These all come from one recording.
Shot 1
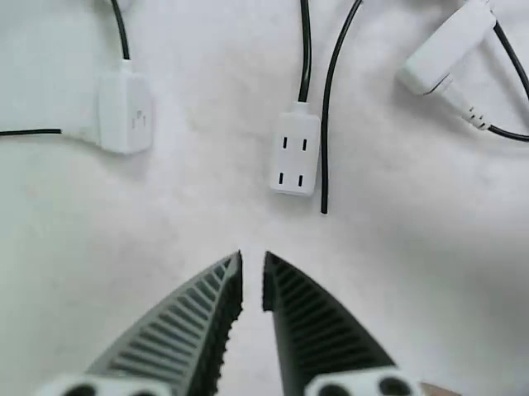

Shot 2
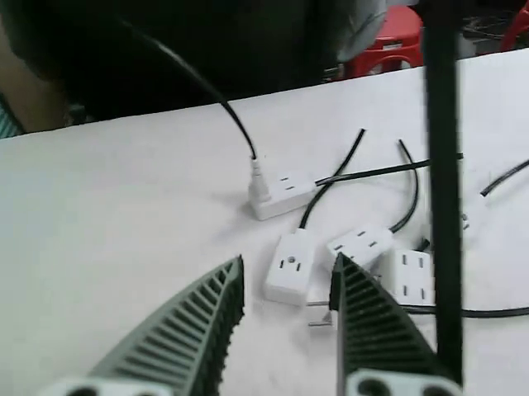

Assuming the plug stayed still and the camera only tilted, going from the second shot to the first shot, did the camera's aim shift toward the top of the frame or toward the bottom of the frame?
Toward the bottom of the frame.
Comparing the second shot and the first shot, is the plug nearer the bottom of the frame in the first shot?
No.
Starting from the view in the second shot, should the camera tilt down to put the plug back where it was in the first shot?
Yes.
